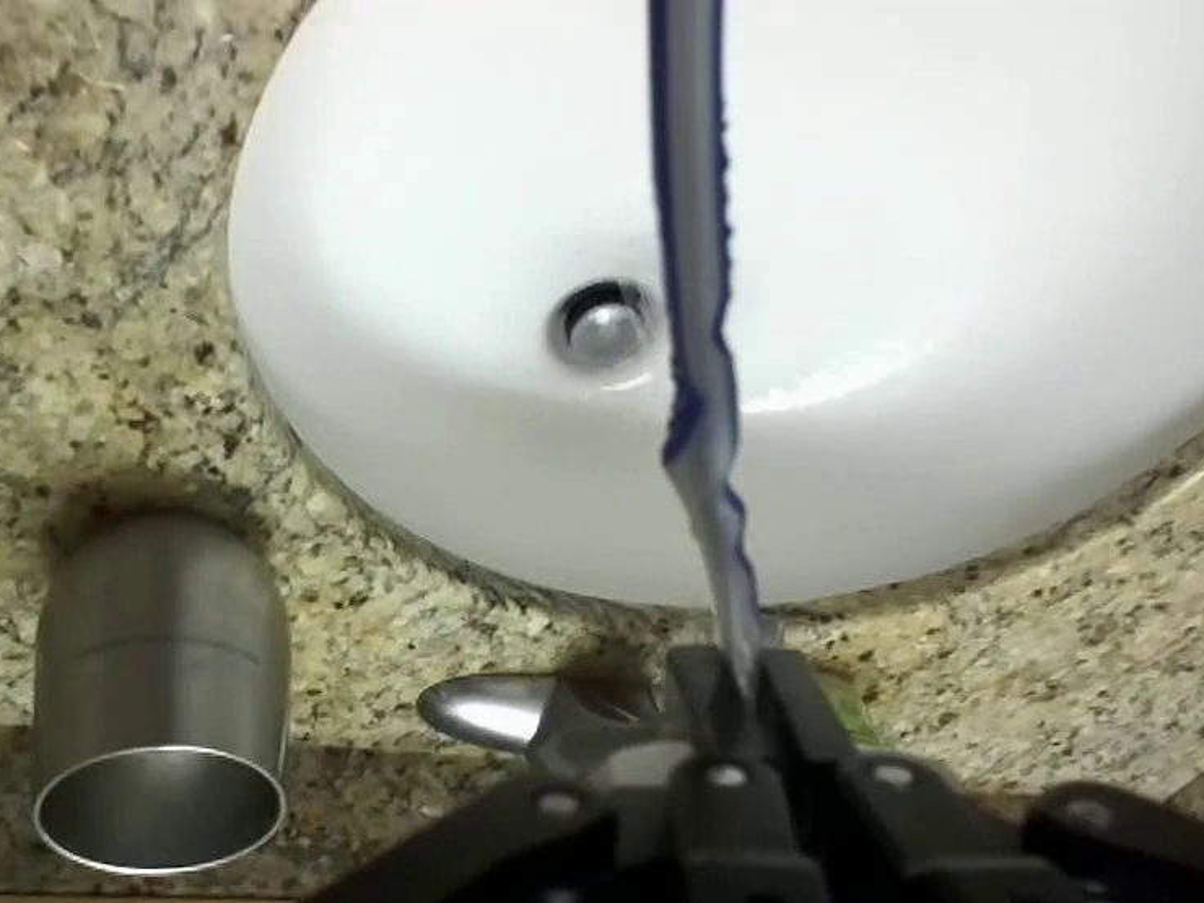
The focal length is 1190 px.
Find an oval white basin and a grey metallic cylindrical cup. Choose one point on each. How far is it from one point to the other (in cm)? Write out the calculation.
Oval white basin: at (1051, 181), depth ≈ 40.8 cm
Grey metallic cylindrical cup: at (163, 628), depth ≈ 39.2 cm
Difference in the image plane ≈ 33.5 cm
Depth difference = 40.8 − 39.2 = 1.6 cm
Total distance = √(difference in the image plane² + depth difference²) = √(33.5² + 1.6²) = 33.5 cm
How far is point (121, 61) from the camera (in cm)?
31.5
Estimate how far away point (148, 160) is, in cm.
33.7
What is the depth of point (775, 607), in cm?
56.4
